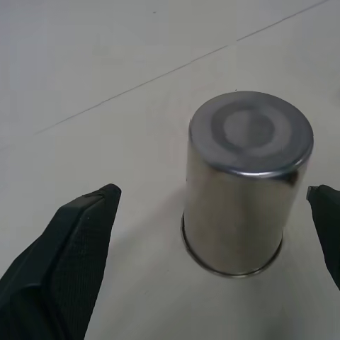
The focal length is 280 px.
Q: Say whether the cup at [248, 181] is located less than 0.04 m from the camera that shot this. (yes/no)
A: No.
Q: Can you tell how far pixel [225, 49] is from the camera?
A: Close to 0.282 m.
Q: farther from camera: pixel [239, 256] or pixel [236, 149]?
A: pixel [239, 256]
Q: What's the distance between the cup at [248, 181] and pixel [239, 256]?
A: Around 0.052 m.
